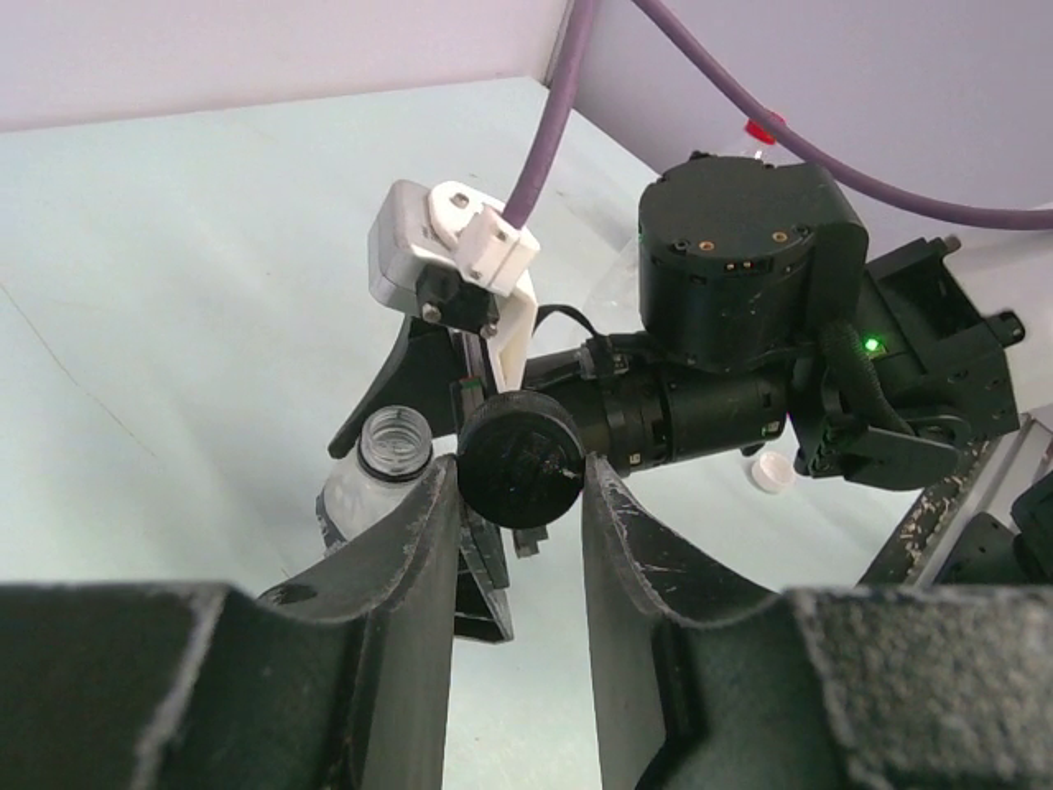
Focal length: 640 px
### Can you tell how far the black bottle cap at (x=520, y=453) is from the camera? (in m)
0.137 meters

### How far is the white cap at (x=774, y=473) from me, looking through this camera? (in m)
0.513 meters

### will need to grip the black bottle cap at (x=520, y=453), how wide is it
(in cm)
2.7 centimeters

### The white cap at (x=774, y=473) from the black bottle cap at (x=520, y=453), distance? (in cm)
42.6 centimeters

